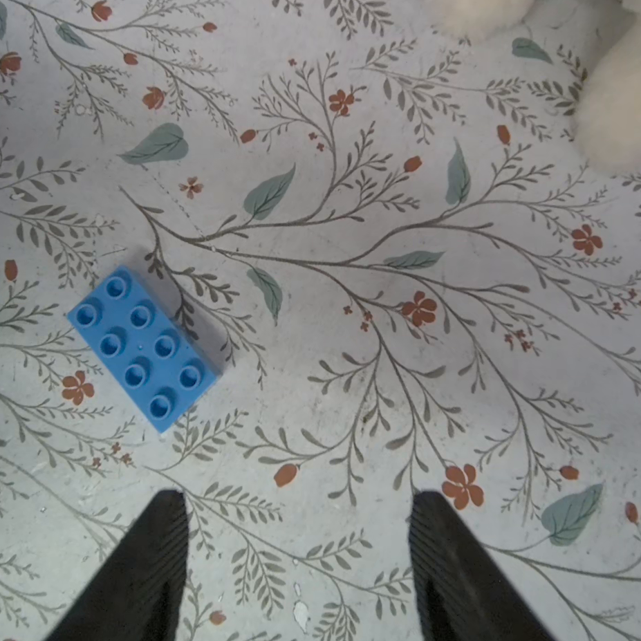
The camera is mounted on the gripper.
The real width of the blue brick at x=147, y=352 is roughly 3.3 cm.
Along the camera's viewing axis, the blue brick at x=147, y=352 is 20.1 cm out.
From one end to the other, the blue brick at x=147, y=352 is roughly 6.4 cm.
